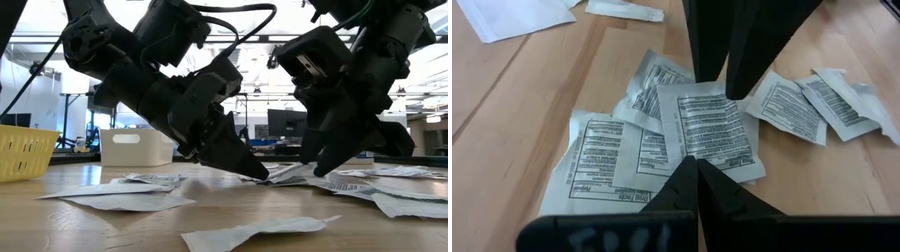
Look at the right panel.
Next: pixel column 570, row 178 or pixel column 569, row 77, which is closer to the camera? Pixel column 570, row 178.
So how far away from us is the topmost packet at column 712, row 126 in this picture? 122 mm.
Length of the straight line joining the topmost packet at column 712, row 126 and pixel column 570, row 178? 74 mm.
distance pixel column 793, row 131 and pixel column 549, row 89 142 mm.
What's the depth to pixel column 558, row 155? 106 mm.
